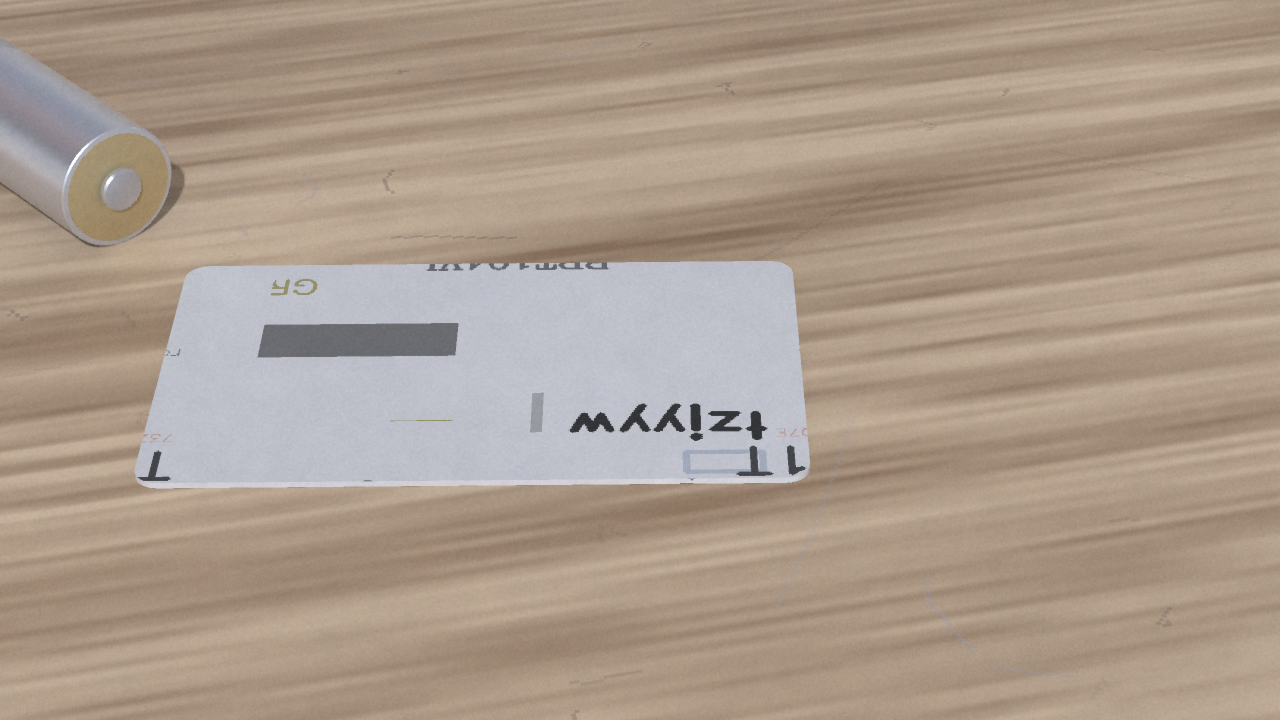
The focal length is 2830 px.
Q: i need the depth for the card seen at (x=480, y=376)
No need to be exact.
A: 0.38 m
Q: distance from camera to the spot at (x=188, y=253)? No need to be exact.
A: 0.41 m
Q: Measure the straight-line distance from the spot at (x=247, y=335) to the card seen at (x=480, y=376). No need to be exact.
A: 0.03 m
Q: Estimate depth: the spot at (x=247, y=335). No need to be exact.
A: 0.39 m
